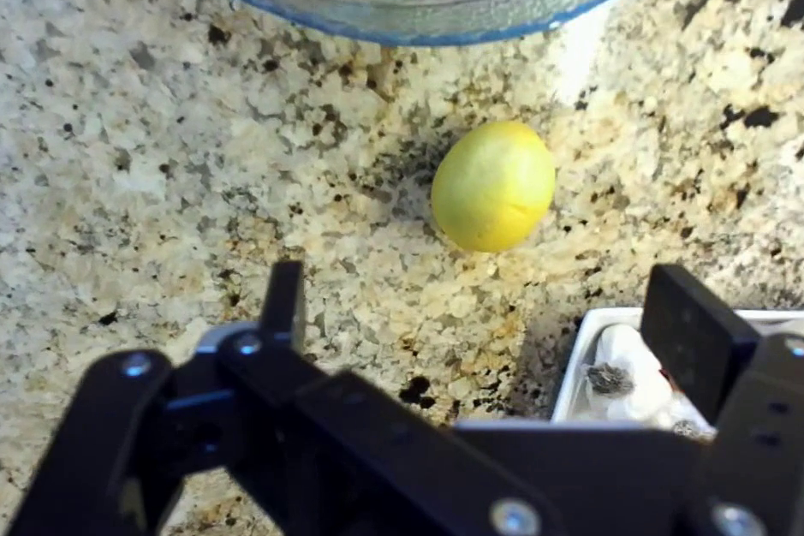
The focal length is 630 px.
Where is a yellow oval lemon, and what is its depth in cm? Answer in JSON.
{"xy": [493, 186], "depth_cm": 30.1}
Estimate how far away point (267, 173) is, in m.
0.334
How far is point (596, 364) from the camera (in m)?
0.381
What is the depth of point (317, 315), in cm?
37.6
